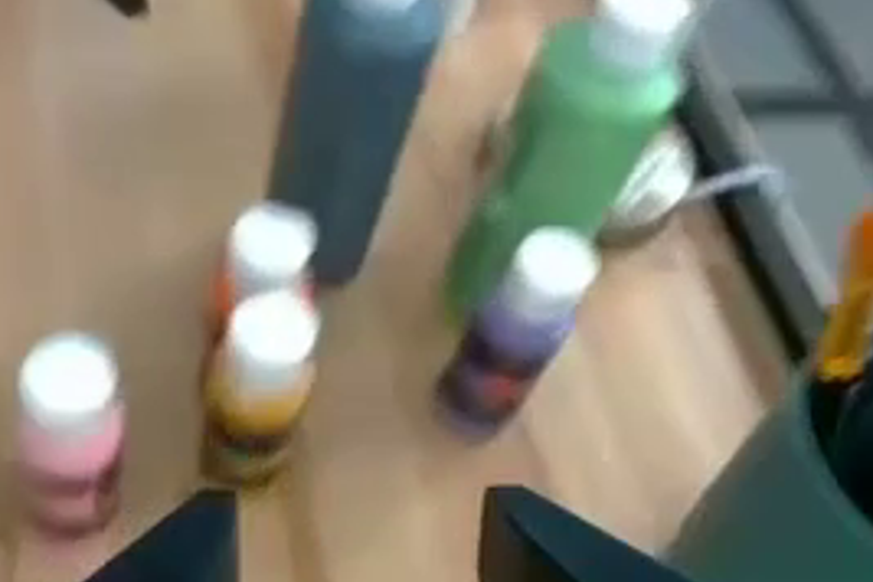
Input: Not the length, the width: how wide is the purple bottle at pixel (524, 322)? A rough figure will do. Reply in plain English.
Output: I'd put it at 3 cm.
